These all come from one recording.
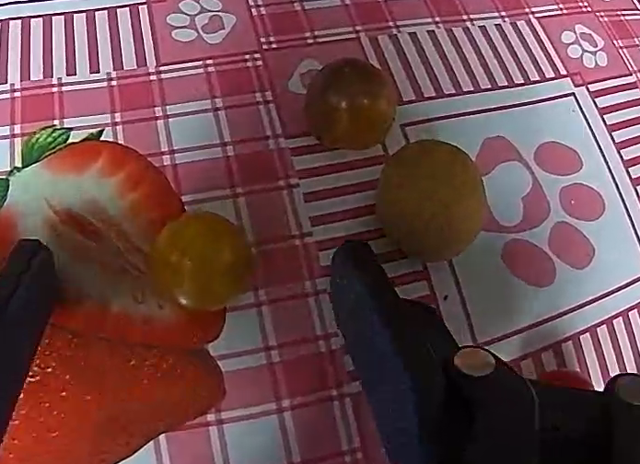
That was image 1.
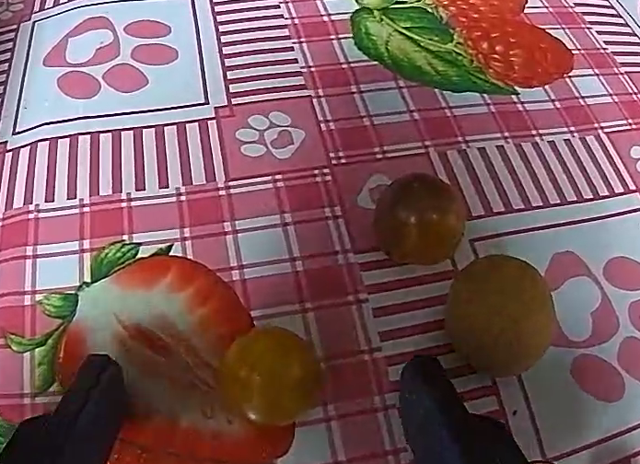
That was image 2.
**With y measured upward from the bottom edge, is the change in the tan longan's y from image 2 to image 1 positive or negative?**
positive

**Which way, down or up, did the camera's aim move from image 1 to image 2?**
up

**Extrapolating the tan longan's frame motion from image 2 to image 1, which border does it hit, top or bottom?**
top

